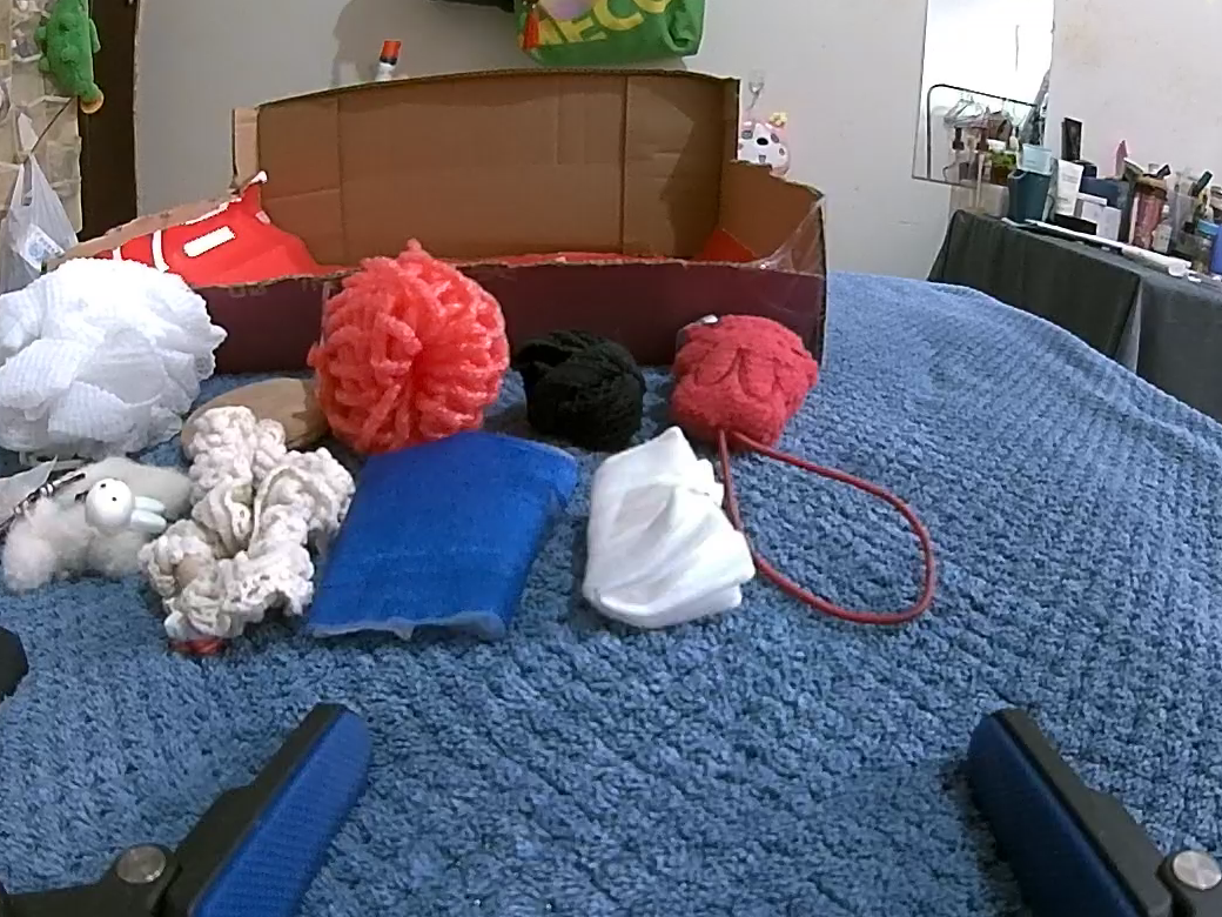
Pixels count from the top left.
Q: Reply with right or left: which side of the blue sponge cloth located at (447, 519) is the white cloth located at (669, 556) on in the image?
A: Right.
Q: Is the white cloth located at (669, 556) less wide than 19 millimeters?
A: No.
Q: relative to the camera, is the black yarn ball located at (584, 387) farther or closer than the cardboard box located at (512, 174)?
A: Closer.
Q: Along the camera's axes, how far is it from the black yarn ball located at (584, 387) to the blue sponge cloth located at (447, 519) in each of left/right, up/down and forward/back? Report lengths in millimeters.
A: Left: 23 millimeters, then down: 37 millimeters, then back: 55 millimeters.
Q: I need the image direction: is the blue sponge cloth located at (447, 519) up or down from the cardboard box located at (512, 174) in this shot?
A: Down.
